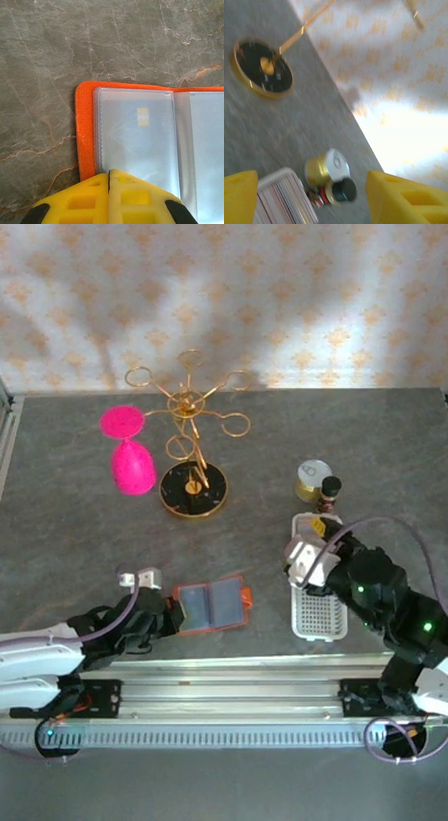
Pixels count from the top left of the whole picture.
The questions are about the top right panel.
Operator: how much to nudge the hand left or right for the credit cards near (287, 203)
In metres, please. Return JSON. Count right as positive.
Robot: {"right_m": -0.036}
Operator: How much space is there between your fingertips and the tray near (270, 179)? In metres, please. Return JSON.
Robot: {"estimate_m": 0.197}
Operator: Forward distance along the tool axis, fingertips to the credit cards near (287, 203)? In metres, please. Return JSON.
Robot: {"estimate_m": 0.107}
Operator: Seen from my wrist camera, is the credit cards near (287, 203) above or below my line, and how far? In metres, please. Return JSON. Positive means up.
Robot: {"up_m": -0.161}
